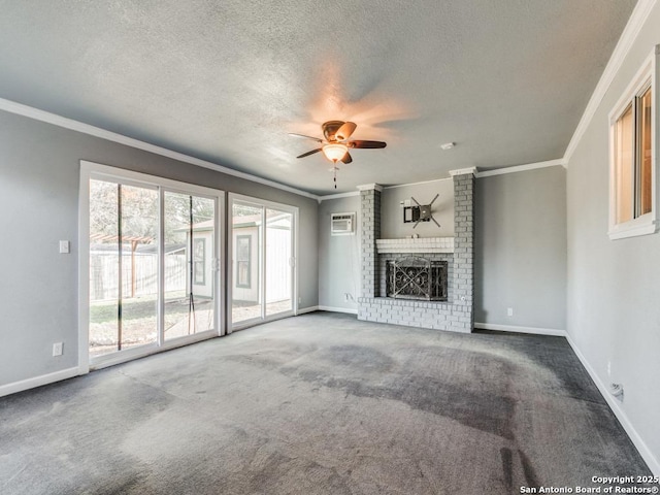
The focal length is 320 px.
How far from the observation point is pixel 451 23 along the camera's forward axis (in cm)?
198

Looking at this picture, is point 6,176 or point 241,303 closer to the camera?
point 6,176

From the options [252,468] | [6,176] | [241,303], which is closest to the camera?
[252,468]

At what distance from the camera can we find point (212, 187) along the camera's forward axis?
4.97 m

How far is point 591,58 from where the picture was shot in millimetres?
2330

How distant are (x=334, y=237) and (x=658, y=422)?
5.86 metres

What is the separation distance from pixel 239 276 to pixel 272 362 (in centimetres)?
218

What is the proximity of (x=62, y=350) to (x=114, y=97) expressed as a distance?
2.59 m

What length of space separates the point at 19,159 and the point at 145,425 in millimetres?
2751

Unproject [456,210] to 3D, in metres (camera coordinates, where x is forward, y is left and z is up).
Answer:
(5.41, -2.14, 0.62)

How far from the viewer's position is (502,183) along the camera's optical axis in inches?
210

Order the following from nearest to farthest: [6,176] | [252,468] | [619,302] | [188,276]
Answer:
[252,468] → [619,302] → [6,176] → [188,276]

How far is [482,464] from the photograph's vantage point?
6.30 ft

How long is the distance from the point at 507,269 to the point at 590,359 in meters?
2.15

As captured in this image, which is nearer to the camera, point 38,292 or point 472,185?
point 38,292

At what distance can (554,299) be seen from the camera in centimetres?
491

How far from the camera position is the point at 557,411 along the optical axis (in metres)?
2.55

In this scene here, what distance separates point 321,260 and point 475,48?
557 cm

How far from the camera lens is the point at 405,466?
1.91 meters

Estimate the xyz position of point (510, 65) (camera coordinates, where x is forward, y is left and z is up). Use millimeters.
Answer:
(2416, -1371, 1379)

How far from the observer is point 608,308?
8.70ft

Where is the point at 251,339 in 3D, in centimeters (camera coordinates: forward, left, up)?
(479, 118, -138)

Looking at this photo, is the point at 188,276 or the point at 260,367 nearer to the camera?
the point at 260,367
